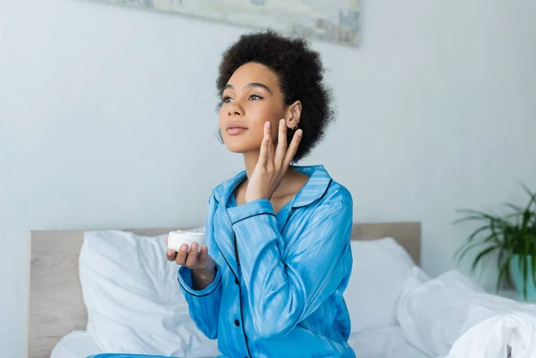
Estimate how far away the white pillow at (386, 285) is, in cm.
201.0
